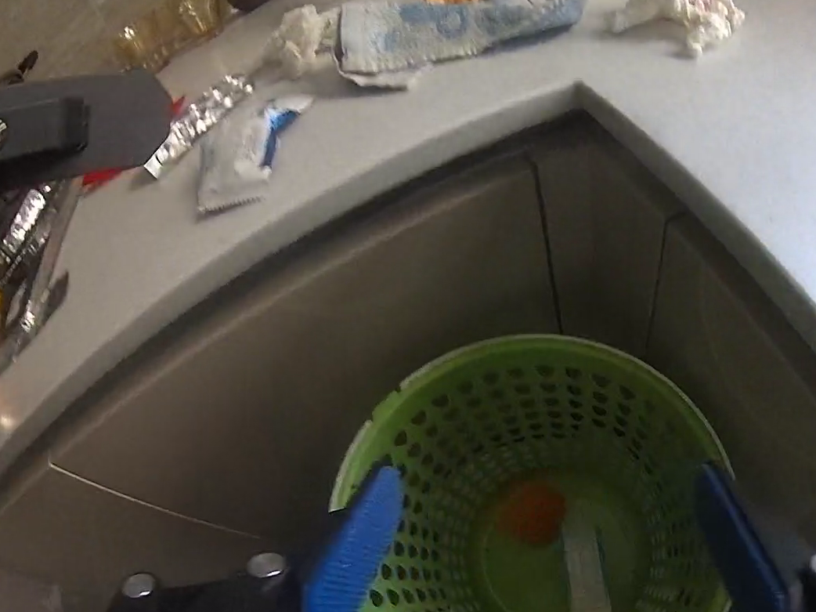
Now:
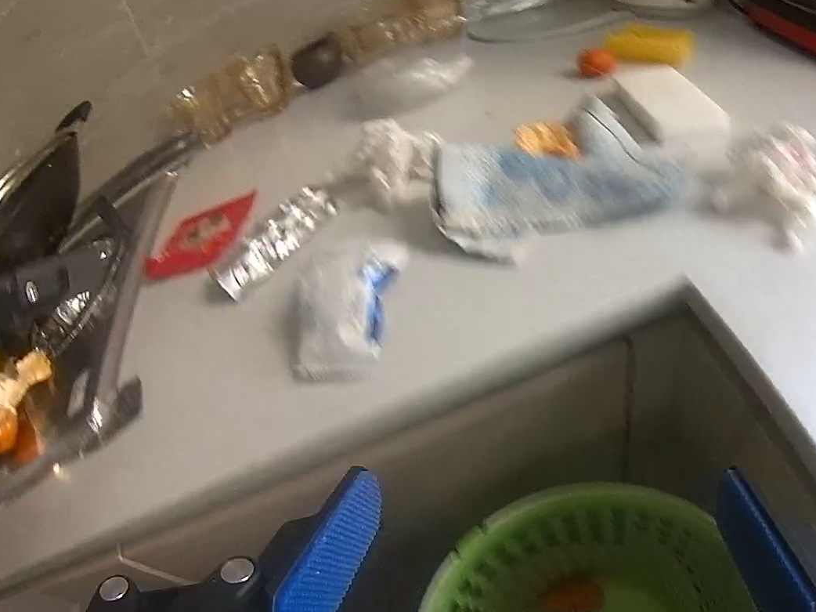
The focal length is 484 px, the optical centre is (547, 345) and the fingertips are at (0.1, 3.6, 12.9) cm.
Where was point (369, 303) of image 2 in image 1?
[266, 137]
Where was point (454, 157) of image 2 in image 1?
[356, 12]
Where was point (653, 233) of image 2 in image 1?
[549, 53]
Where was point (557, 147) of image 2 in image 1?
out of view
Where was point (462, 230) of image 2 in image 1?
[360, 71]
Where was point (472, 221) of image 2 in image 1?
[371, 62]
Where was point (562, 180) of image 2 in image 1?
[459, 20]
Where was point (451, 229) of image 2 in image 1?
[350, 71]
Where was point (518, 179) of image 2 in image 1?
[416, 24]
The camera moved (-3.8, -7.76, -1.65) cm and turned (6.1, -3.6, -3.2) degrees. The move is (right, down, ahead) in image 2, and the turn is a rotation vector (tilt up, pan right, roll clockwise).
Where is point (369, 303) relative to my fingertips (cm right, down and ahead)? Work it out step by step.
Match in image 1: (266, 137)
Lens distortion: too large to triangulate
Estimated depth ~ 25.8 cm
Right of the camera ~ -10.0 cm
Down from the camera ~ -2.3 cm
Offset = (right, down, depth) - fingertips = (-10.0, -2.3, 25.8) - (0.1, 3.6, 12.9) = (-10.1, -5.9, 12.9) cm
Would the fingertips close on that exact spot? no
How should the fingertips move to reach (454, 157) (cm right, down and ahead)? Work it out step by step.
Match in image 1: (356, 12)
Lens distortion: too large to triangulate
Estimated depth ~ 29.0 cm
Right of the camera ~ -5.9 cm
Down from the camera ~ -12.0 cm
Offset = (right, down, depth) - fingertips = (-5.9, -12.0, 29.0) - (0.1, 3.6, 12.9) = (-6.0, -15.6, 16.1) cm
Would the fingertips close on that exact spot? no
